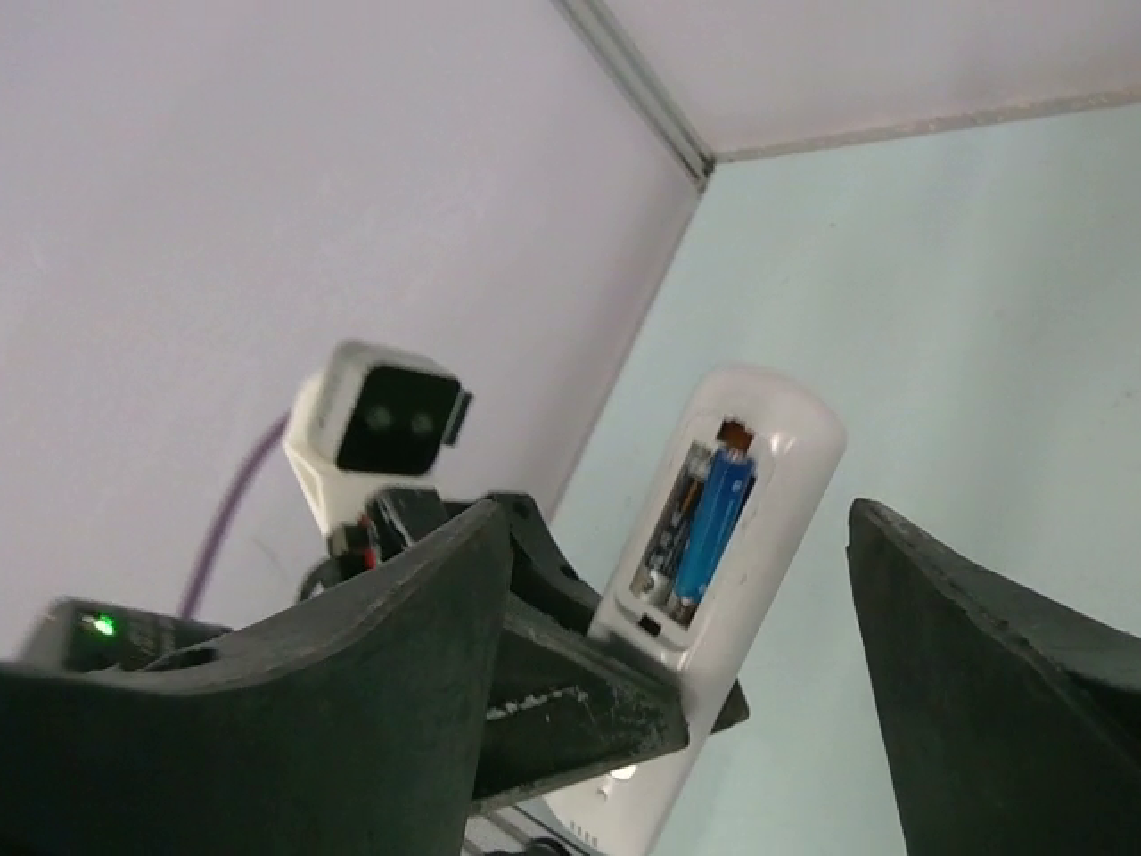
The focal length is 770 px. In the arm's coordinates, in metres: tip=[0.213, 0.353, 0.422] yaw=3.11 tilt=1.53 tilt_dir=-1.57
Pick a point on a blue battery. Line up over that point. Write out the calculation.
Blue battery: at (724, 491)
Going straight down, the gripper lands at: (1107, 819)
Gap right in the image ≈ -0.011 m
Gap up in the image ≈ 0.028 m
Image right, in the arm's axes = (cos(yaw), sin(yaw)) = (cos(3.11), sin(3.11)) = (-1.000, 0.032)
Image up, in the arm's axes = (-sin(yaw), cos(yaw)) = (-0.032, -1.000)
Move = gap right * image right + gap up * image up = -0.011 * (-1.000, 0.032) + 0.028 * (-0.032, -1.000) = (0.010, -0.028) m
New position = tip + move = (0.213, 0.353) + (0.010, -0.028) = (0.223, 0.325) m
Distance to move = sqrt(0.010^2 + (-0.028)^2) = 0.030 m
Lined up to begin with (within 0.02 m)? 0.030 >= 0.02, so no
